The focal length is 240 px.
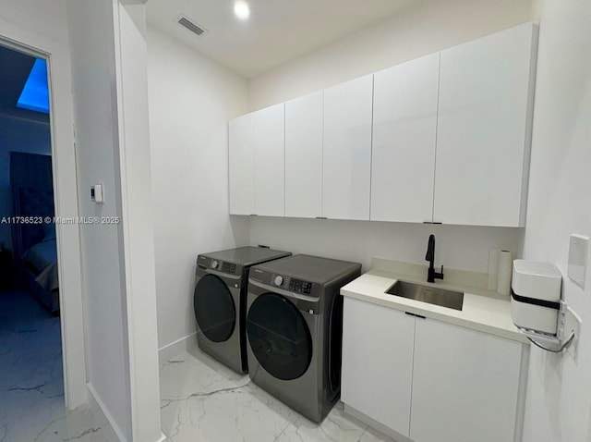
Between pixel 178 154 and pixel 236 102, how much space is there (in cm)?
94

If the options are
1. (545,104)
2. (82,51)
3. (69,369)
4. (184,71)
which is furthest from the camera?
(184,71)

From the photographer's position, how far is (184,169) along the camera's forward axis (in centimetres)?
218

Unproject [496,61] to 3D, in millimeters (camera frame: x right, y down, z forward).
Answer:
(1023, -811, 1225)

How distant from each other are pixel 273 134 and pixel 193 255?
1361 millimetres

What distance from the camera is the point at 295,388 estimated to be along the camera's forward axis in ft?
5.26

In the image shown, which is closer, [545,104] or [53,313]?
[545,104]

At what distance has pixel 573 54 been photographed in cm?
73

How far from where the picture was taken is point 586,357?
1.74ft

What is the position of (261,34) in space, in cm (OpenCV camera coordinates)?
(-28, -153, 198)

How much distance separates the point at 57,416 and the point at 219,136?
7.97 ft

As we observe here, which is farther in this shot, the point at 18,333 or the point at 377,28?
the point at 18,333

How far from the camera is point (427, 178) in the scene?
1442mm

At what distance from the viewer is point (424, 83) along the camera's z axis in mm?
1427

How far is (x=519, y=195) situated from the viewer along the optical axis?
3.94 ft

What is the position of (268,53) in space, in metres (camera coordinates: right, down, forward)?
(-0.25, -1.56, 2.24)

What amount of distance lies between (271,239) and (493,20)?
7.72ft

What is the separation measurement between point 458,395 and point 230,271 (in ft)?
5.24

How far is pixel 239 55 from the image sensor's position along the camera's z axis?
89.9 inches

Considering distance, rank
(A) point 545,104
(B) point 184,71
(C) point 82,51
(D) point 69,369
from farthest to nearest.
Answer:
(B) point 184,71, (D) point 69,369, (C) point 82,51, (A) point 545,104

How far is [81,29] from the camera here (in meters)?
1.36

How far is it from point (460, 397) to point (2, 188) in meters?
3.39

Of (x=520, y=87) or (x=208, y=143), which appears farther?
(x=208, y=143)
